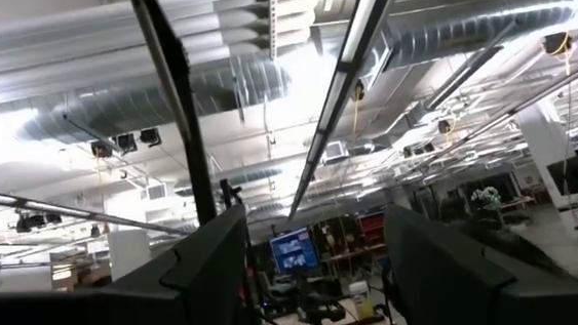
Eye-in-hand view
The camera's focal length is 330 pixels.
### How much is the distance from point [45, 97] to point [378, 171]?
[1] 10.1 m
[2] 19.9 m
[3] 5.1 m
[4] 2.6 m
3

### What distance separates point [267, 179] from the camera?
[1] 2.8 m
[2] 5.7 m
2

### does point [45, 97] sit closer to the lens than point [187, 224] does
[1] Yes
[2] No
1

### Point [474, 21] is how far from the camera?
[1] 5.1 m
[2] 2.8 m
2

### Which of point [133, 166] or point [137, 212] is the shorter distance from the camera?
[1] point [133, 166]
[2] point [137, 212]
1

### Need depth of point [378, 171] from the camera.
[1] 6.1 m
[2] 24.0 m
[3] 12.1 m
1

